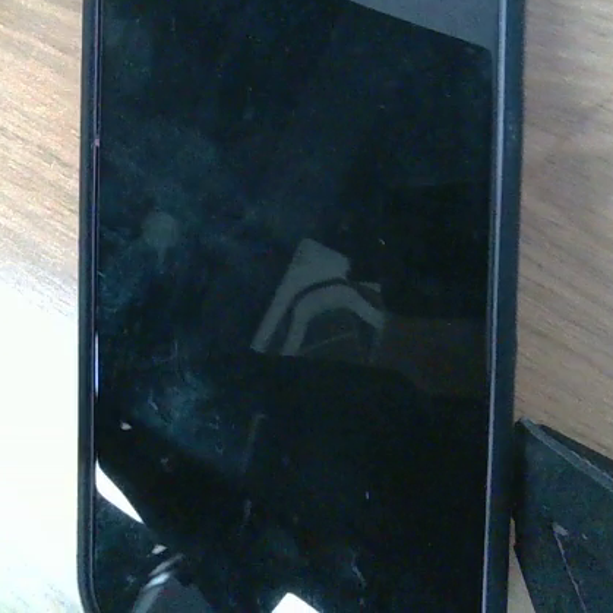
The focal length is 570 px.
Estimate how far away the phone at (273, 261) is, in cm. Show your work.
Actual size: about 7.9 cm
Edge pixels: (81, 259), (516, 264)
Size in the image = sqrt((516 - 81)^2 + (264 - 259)^2) = 435 px
Distance = focal length * actual size / size in the image = 570 * 7.9 / 435 = 10.4 cm
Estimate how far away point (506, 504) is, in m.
0.09
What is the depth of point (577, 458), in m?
0.08
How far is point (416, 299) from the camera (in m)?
0.10
